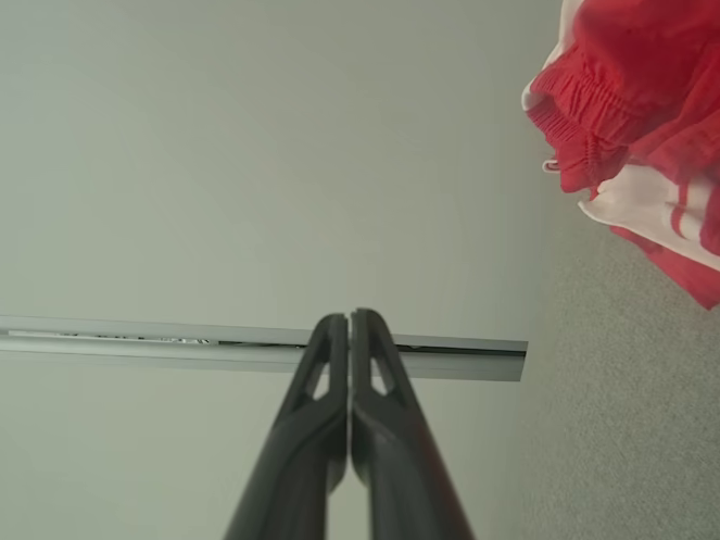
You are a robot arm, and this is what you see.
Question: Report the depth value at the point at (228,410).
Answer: 80.5 cm.

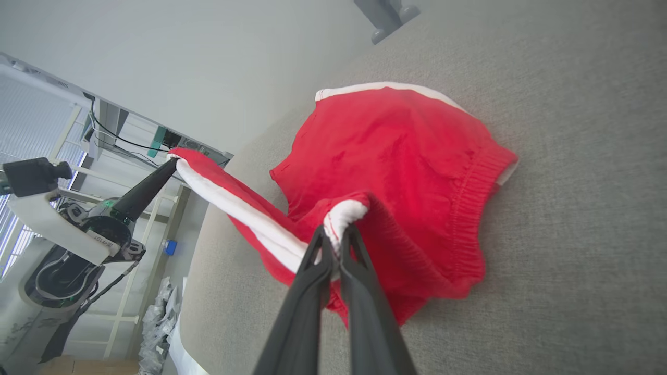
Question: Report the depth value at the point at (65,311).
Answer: 24.7 cm.

